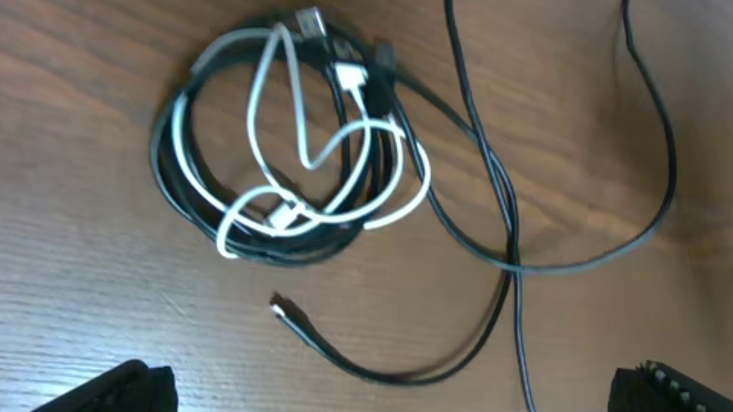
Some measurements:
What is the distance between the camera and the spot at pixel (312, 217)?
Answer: Approx. 264 mm
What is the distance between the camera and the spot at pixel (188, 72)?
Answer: Approx. 247 mm
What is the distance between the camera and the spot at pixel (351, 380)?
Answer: Approx. 287 mm
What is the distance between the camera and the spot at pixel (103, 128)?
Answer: Approx. 234 mm
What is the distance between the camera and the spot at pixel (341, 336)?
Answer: Approx. 284 mm
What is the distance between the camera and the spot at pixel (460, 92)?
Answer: Approx. 310 mm
